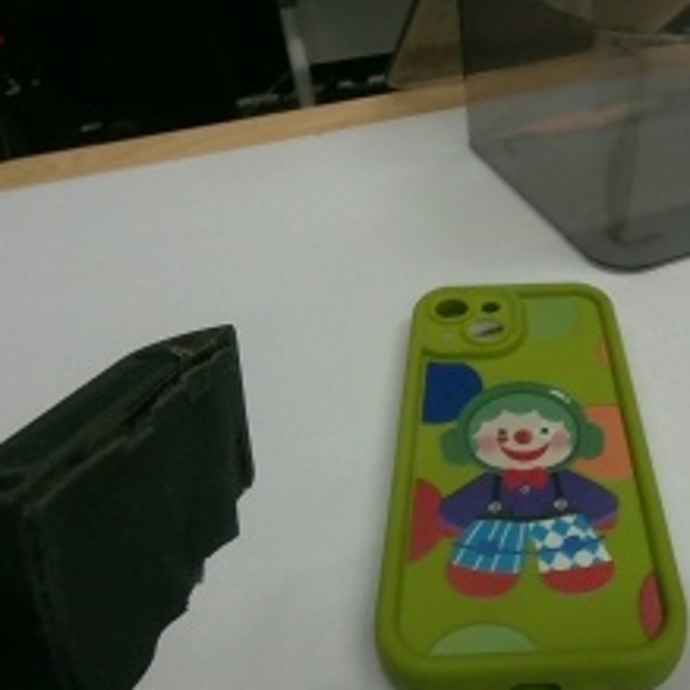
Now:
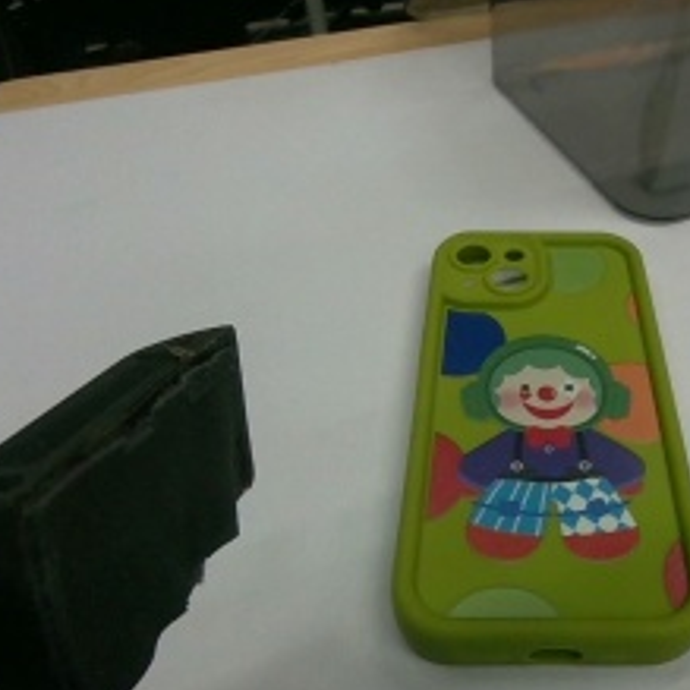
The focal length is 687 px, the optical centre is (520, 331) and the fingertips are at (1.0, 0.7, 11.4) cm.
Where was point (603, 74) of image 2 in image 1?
[570, 135]
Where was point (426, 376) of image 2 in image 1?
[407, 425]
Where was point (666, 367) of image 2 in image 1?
[637, 407]
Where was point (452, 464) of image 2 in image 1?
[432, 508]
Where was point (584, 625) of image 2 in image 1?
[562, 657]
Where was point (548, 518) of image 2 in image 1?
[525, 555]
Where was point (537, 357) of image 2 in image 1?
[513, 402]
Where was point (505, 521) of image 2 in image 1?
[484, 560]
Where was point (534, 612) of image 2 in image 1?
[513, 647]
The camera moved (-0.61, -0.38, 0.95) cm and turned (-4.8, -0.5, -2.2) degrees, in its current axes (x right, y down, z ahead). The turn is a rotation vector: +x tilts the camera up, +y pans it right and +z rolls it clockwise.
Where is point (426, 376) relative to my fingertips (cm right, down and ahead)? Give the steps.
In image 1: (407, 425)
Lens distortion: small, but the point shifts too little to triangulate reliably
Estimated depth ≈ 20.6 cm
Right of the camera = (x − centre x) × depth ÷ focal length = (426 − 520) × 20.6 ÷ 687 = -2.8 cm
Down from the camera = (y − centre y) × depth ÷ focal length = (376 − 331) × 20.6 ÷ 687 = 1.3 cm
Offset = (right, down, depth) − fingertips = (-2.8, 1.3, 20.6) − (1.0, 0.7, 11.4) = (-3.8, 0.6, 9.2) cm
Is that point where the fingertips would close? no
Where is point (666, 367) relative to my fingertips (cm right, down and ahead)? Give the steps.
In image 1: (637, 407)
Lens distortion: small
Corrected for the turn = (637, 407) rotated by (4.8, 0.5, 2.2) degrees = (641, 354)
Parallax in x = 641 − 666 = -25 px
Pixels from centre = 641 − 520 = 121 px
Depth = (focal length × move right − pixels from centre × move ahead) ÷ parallax = (687 × (-0.61) − 121 × 0.95) ÷ (-25) = (-419.07 − 114.95) ÷ (-25) = -534.02 ÷ (-25) = 21.4 cm
Right of the camera = (x − centre x) × depth ÷ focal length = (666 − 520) × 21.4 ÷ 687 = 4.5 cm
Down from the camera = (y − centre y) × depth ÷ focal length = (367 − 331) × 21.4 ÷ 687 = 1.1 cm
Offset = (right, down, depth) − fingertips = (4.5, 1.1, 21.4) − (1.0, 0.7, 11.4) = (3.5, 0.4, 10.0) cm
Is that point where the fingertips would close? no
